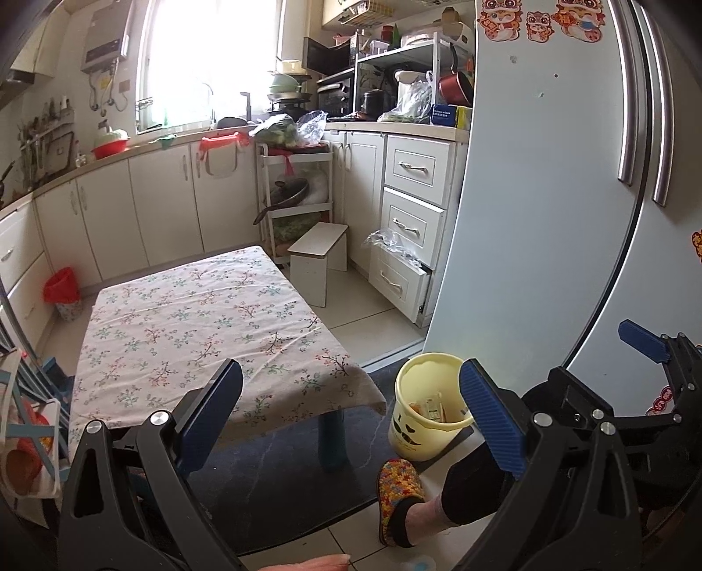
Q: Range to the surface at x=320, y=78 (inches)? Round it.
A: 62 in
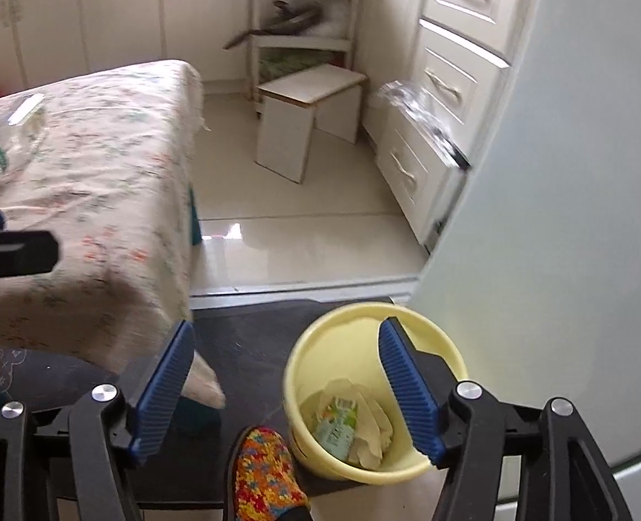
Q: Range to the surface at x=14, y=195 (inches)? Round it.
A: 9 in
